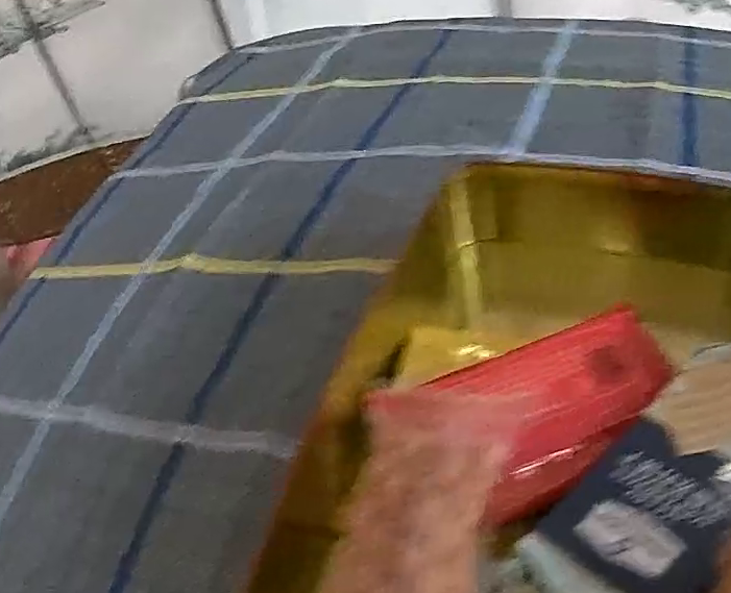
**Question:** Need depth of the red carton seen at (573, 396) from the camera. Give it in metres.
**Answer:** 0.206

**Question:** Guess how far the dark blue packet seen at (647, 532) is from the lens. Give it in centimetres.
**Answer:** 16.0

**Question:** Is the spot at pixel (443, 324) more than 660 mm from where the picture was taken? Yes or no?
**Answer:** No

